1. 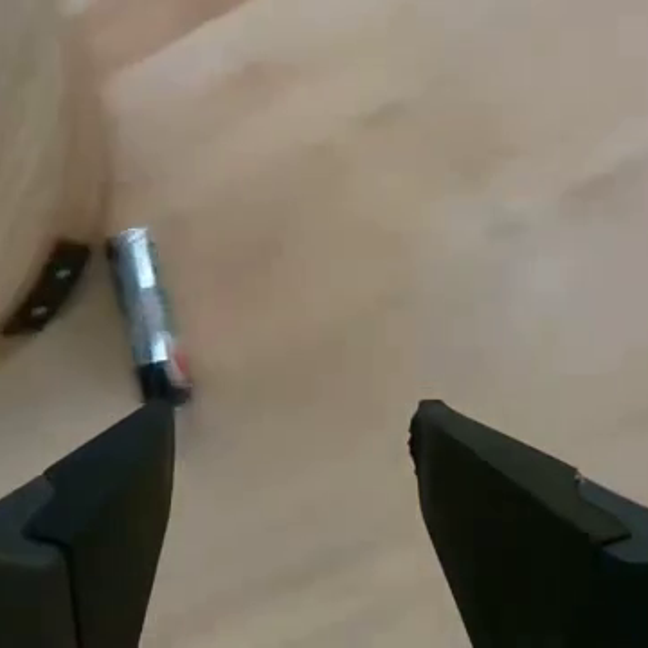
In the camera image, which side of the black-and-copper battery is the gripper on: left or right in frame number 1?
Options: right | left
right
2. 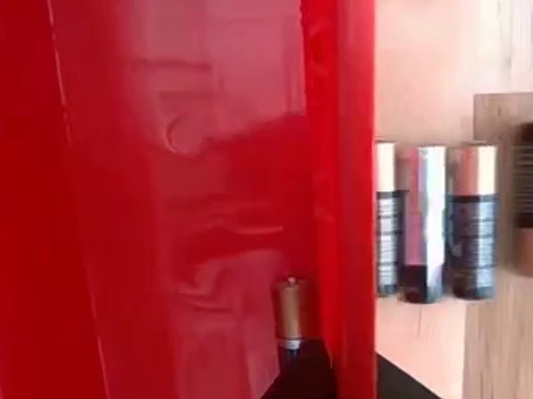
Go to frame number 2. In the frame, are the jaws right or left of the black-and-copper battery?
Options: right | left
left
